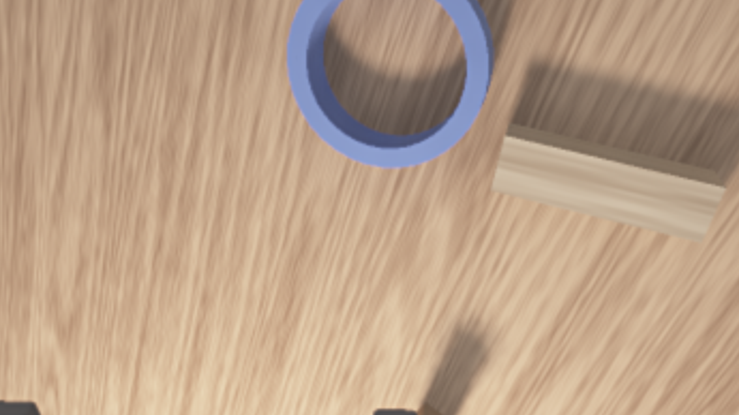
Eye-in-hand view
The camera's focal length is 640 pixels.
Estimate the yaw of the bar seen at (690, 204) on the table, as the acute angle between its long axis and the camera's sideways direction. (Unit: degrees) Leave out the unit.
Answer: 9
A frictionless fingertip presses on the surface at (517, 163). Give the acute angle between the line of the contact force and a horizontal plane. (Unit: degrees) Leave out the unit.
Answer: 90
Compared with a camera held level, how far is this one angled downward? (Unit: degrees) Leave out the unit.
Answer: 63
